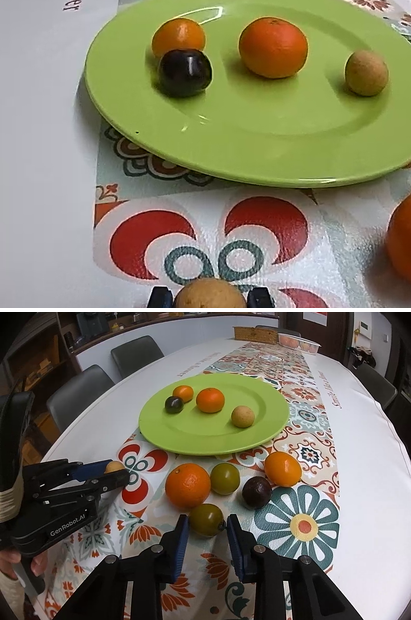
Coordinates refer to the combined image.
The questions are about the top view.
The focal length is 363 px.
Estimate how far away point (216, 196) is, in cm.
16.0
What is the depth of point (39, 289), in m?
0.134
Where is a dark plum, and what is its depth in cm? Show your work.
Pixel: (185, 73)
Endpoints: (158, 73), (212, 73)
Span in pixels = 212 - 158 = 54 px
Actual span ~ 2.8 cm
Depth = focal length * actual span / span in pixels = 363 * 2.8 / 54 = 18.8 cm
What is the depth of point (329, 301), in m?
0.132
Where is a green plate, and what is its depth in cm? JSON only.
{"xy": [272, 152], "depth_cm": 15.4}
